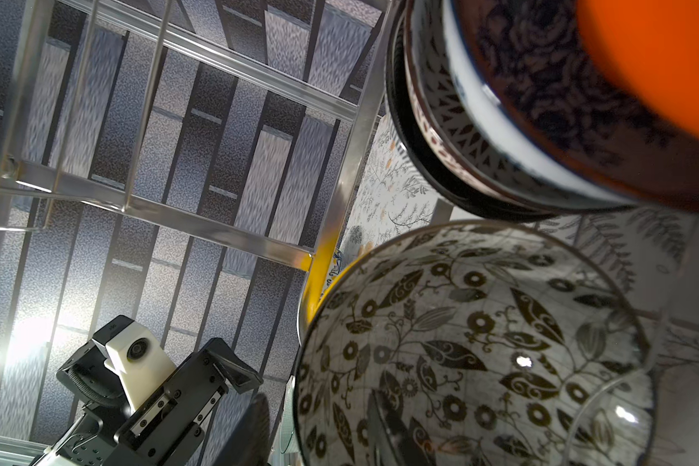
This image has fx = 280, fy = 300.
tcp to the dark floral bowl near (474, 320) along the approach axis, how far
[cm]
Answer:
4.1
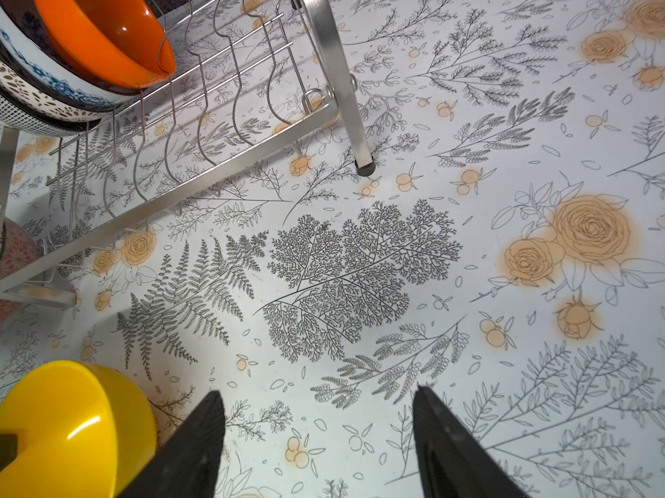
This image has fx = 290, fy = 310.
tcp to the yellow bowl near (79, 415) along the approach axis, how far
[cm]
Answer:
7.2
